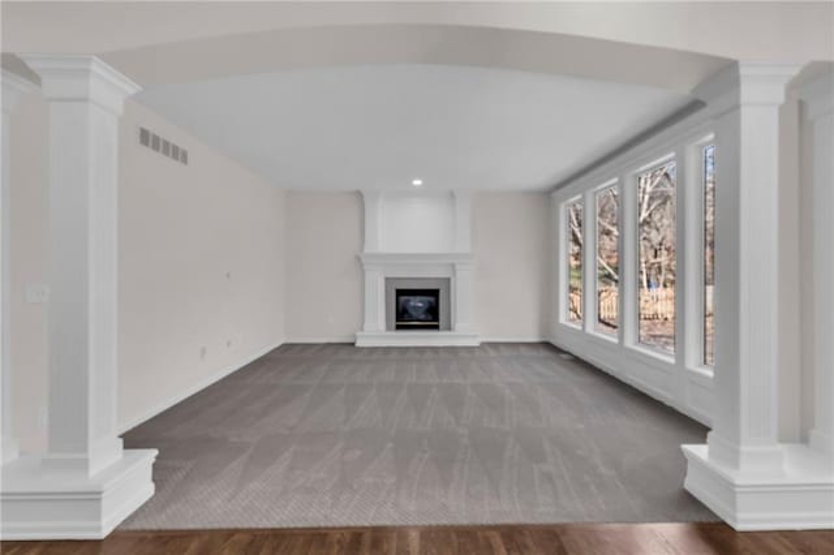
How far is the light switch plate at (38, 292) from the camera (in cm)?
283.2
